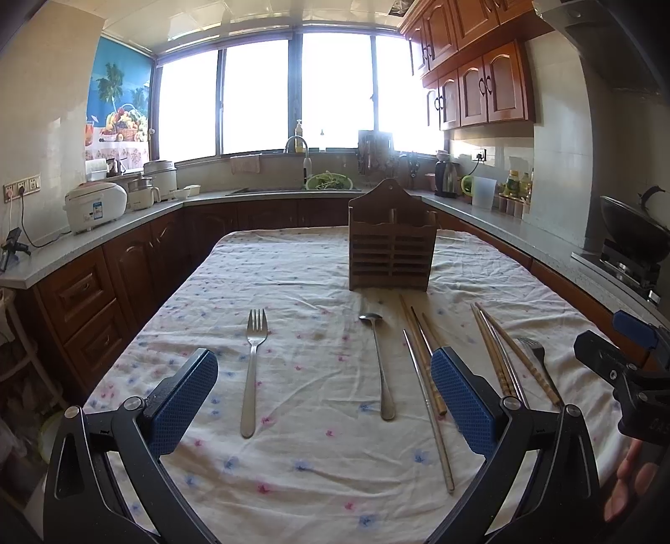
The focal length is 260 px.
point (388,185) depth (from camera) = 43.0 cm
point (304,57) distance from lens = 161.9 cm
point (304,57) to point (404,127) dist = 106.0 cm
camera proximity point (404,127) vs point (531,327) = point (531,327)
